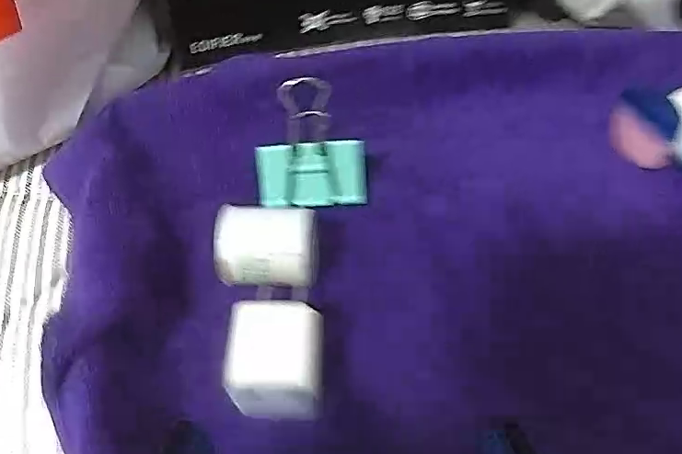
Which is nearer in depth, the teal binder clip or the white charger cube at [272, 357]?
The white charger cube.
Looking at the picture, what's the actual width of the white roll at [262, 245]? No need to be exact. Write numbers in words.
Four centimetres.
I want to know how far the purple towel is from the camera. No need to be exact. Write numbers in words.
Twenty-one centimetres.
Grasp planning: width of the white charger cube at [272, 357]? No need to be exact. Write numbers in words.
Three centimetres.
